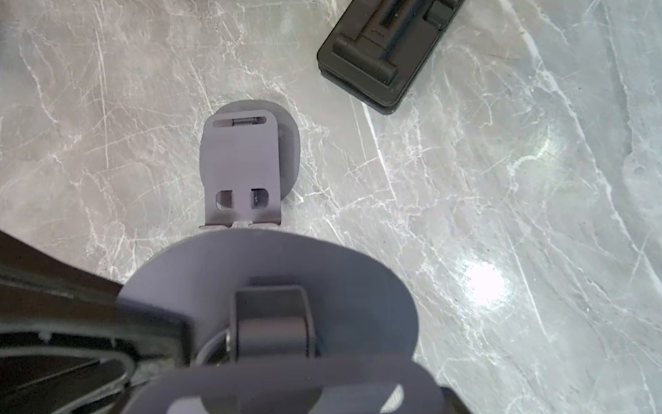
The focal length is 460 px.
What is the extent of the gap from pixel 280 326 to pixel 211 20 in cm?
33.2

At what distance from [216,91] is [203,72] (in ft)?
0.066

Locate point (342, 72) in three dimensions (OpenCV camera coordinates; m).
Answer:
(0.007, -0.094, 0.333)

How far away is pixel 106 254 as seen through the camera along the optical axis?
368 mm

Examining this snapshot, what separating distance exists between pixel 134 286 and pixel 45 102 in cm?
35.9

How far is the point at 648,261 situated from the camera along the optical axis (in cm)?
33.0

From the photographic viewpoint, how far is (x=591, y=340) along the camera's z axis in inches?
13.00

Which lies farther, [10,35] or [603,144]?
[10,35]

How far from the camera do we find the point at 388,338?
128mm

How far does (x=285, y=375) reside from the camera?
3.47 inches

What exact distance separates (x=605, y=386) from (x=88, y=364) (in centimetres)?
32.4

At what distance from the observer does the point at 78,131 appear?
377 mm

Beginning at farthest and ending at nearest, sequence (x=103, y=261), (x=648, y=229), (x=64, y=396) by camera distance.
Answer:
(x=103, y=261)
(x=648, y=229)
(x=64, y=396)

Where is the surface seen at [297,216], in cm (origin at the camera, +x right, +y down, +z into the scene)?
(-2.8, 0.5, 35.5)

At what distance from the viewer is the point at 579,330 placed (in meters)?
0.331

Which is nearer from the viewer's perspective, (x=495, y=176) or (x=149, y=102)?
(x=495, y=176)

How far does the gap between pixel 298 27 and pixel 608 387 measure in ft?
1.055

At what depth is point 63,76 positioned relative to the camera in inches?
15.04

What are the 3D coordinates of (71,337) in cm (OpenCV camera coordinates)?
(-6.2, 2.8, 10.6)

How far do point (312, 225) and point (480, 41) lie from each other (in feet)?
0.603

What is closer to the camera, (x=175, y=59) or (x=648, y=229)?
(x=648, y=229)

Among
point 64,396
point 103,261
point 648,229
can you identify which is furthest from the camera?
point 103,261

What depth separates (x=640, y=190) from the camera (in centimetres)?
33.3
